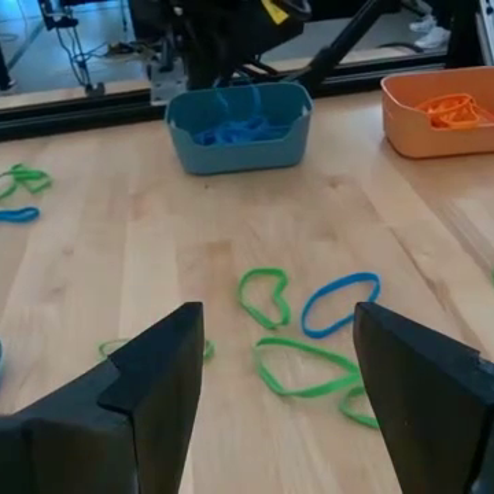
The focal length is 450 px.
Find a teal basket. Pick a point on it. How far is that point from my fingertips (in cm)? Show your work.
Where the fingertips would meet: at (283, 329), depth ≈ 11.0 cm
Teal basket: at (194, 111), depth ≈ 52.5 cm
Ahead = object depth - fingertip depth = 52.5 - 11.0 = 41.5 cm
Right of the fingertips ≈ -6.7 cm
Down from the fingertips ≈ -18.4 cm
Straight-line distance = √(ahead² + right² + down²) = √(41.5² + (-6.7)² + (-18.4)²) = 45.9 cm
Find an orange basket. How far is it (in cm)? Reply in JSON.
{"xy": [456, 110], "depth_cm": 46.6}
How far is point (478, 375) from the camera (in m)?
0.069
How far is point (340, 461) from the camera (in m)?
0.242
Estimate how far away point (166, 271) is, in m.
0.372
